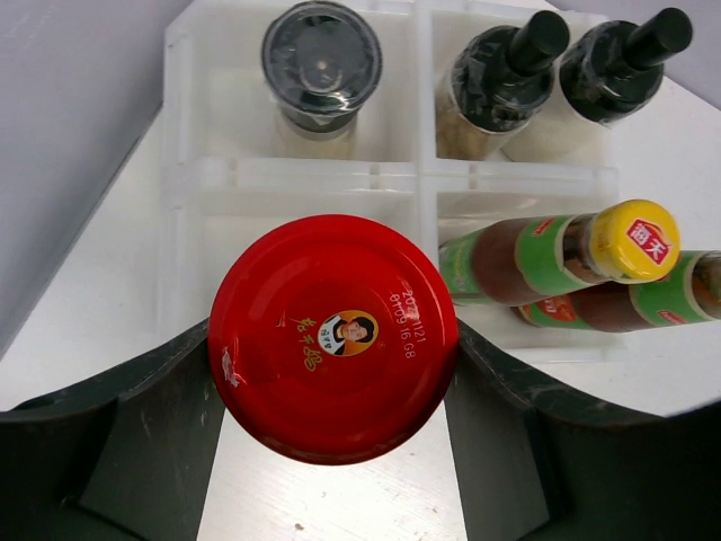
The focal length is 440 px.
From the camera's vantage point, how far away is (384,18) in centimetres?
29.3

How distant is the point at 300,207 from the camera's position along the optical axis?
31.0 centimetres

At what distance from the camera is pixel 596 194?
29.9cm

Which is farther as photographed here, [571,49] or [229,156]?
[229,156]

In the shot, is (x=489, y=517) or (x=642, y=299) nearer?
(x=489, y=517)

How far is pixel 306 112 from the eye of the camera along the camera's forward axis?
0.22m

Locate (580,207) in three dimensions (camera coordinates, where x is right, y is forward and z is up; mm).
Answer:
(163, 313, 48)

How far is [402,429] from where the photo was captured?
111 millimetres

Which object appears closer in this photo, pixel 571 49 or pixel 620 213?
pixel 620 213

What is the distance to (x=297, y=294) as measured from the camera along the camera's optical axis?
0.361 feet

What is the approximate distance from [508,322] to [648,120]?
0.23 metres

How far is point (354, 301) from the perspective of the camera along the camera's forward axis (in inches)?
4.37

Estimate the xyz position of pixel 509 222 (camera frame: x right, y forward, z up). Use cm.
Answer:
(9.1, 25.4, 3.0)

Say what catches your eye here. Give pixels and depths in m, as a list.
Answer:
- dark-lidded jar (321, 62): 0.224 m

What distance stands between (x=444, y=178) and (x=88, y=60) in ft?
0.80

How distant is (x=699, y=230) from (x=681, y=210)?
0.081 ft

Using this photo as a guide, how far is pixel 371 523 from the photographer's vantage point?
339 millimetres

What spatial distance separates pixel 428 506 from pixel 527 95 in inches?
11.93
